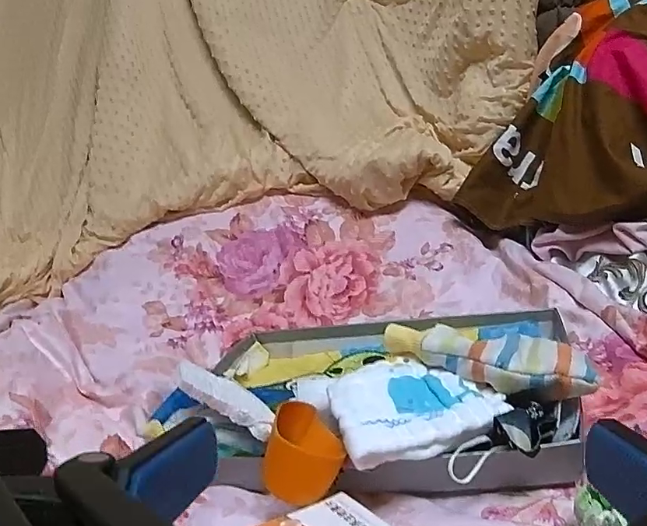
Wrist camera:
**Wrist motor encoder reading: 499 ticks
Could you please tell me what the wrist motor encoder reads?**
The wrist motor encoder reads 499 ticks.

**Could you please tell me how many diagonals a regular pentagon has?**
A regular pentagon has five diagonals.

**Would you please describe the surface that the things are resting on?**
They are resting on pink fabric with a floral print.

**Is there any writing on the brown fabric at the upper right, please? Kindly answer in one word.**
Yes

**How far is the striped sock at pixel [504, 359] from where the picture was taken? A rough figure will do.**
16 in

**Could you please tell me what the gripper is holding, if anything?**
Nothing at the moment.

